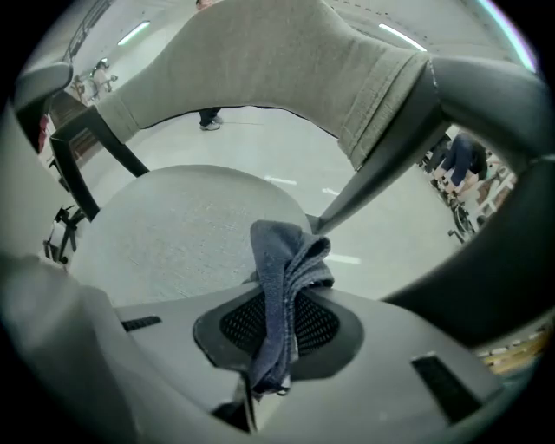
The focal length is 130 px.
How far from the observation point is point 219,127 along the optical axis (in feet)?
5.026

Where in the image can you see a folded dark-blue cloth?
[290,260]

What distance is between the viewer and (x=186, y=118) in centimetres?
187.9

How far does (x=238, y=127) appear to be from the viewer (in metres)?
1.534
